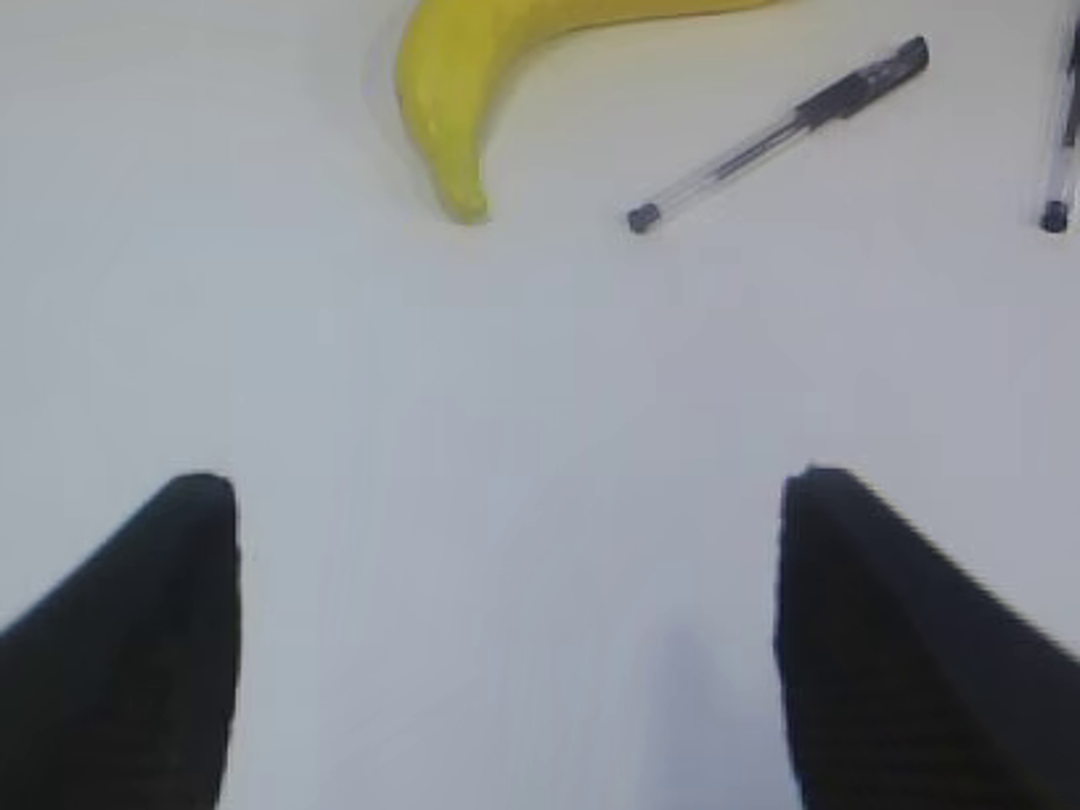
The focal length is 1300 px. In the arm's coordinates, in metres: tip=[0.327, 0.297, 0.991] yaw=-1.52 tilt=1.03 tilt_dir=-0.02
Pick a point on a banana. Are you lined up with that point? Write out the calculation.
Banana: pixel (570, 11)
Where the gripper would land if lowered straight down: below the picture
Error right in the picture ~ 0.051 m
Error up in the picture ~ 0.302 m
Picture right, in the arm's axes = (cos(yaw), sin(yaw)) = (cos(-1.52), sin(-1.52)) = (0.051, -0.999)
Picture up, in the arm's axes = (-sin(yaw), cos(yaw)) = (0.999, 0.051)
Move = error right * picture right + error up * picture up = 0.051 * (0.051, -0.999) + 0.302 * (0.999, 0.051) = (0.304, -0.036) m
Goal = tip + move = (0.327, 0.297) + (0.304, -0.036) = (0.631, 0.261) m
Length of the move = sqrt(0.304**2 + (-0.036)**2) = 0.306 m
Lined up (within 0.02 m)? 0.306 >= 0.02, so no
